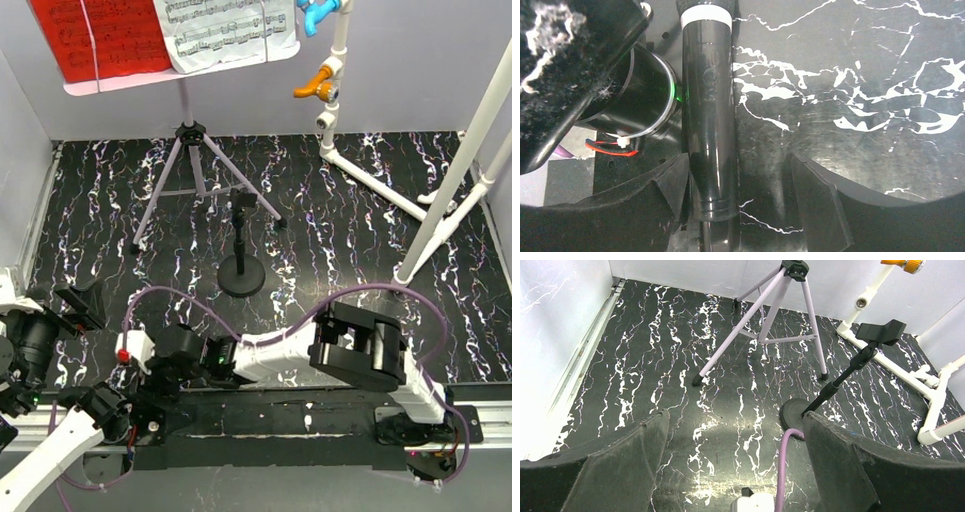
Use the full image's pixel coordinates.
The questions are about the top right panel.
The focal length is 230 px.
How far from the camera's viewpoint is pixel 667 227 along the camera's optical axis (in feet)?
0.345

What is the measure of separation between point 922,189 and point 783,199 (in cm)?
8.9

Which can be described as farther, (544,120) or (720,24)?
(720,24)

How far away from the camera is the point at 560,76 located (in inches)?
2.51

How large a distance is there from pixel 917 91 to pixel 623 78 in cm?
18.5

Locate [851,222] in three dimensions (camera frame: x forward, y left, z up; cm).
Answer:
(6.7, -3.2, -2.8)

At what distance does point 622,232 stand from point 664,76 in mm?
108

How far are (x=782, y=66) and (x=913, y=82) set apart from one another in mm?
91

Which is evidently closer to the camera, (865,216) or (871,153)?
(865,216)

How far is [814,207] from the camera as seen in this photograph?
0.337 feet

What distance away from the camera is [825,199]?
0.285ft

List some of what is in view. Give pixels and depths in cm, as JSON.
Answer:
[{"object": "green light", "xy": [672, 90], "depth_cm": 16.0}, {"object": "black microphone", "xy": [711, 120], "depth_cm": 15.2}]

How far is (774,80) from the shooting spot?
170mm

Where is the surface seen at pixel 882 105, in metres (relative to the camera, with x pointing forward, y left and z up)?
(0.157, -0.097, 0.016)

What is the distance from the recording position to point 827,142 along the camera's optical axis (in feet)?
0.516

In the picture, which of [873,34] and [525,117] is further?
[873,34]

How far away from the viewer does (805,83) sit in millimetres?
166

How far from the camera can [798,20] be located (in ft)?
0.575
